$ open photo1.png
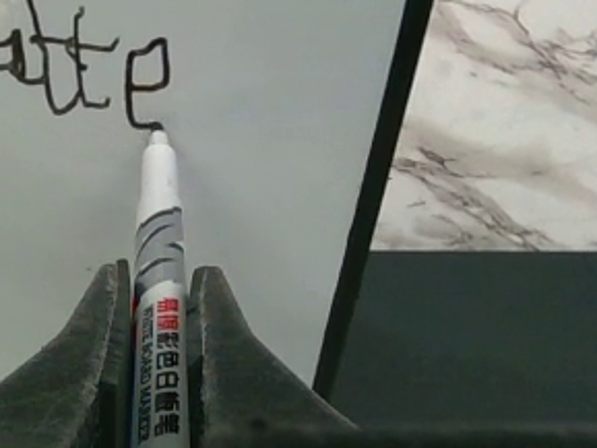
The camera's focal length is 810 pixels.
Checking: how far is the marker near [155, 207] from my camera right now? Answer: Roughly 6.4 inches from the viewpoint.
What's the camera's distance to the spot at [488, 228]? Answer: Maybe 14.8 inches.
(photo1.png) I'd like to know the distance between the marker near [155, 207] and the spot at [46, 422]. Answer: My estimate is 3.3 inches.
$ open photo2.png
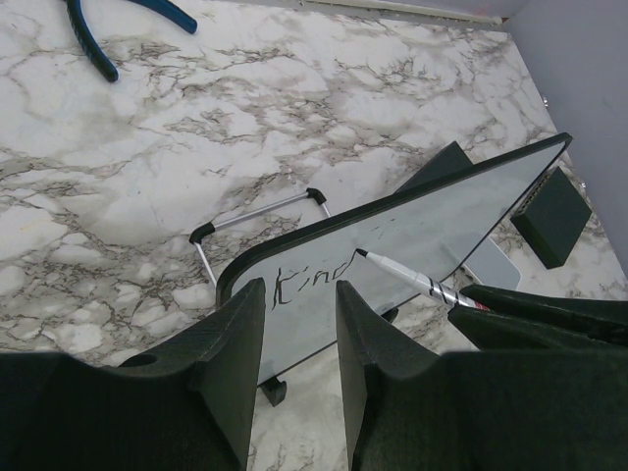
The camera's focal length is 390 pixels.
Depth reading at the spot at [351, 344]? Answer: Somewhere near 3.5 inches.
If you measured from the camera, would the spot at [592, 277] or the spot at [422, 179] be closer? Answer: The spot at [422, 179] is the nearer one.
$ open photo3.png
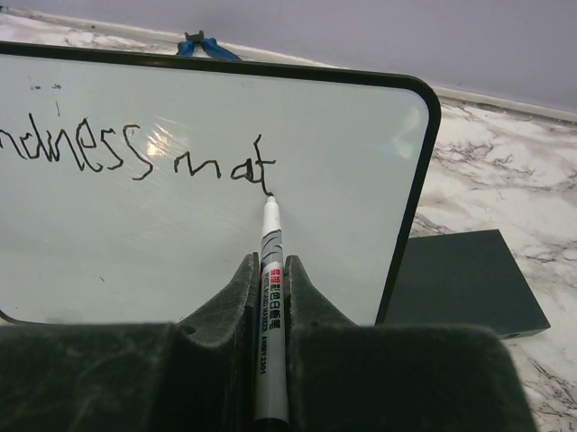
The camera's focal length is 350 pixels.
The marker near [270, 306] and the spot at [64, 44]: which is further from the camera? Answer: The spot at [64, 44], I'd say.
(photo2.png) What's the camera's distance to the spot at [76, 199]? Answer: Depth: 12.8 inches.
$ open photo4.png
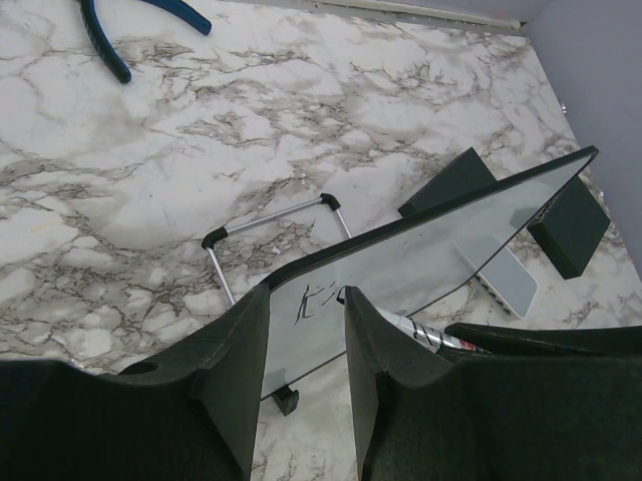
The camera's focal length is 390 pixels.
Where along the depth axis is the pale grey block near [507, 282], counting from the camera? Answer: Approximately 19.4 inches.
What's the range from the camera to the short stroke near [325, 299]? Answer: The depth is 8.1 inches.
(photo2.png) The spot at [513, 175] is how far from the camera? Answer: About 10.9 inches.
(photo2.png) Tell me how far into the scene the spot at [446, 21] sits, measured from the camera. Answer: Around 26.5 inches.
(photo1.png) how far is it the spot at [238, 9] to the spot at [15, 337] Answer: Looks like 5.0 inches.
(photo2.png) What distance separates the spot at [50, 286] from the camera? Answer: It's roughly 11.7 inches from the lens.
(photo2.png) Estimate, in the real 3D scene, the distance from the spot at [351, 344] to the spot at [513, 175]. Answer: About 9.4 inches.
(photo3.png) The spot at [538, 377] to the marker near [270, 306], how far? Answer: Just about 11.9 inches.
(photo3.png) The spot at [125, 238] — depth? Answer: Estimated at 8.9 inches.
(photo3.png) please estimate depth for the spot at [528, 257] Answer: Maybe 14.1 inches.
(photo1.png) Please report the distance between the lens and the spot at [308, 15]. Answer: The camera is 6.8 inches from the spot at [308, 15].
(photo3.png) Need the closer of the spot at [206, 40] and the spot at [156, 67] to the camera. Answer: The spot at [156, 67] is in front.
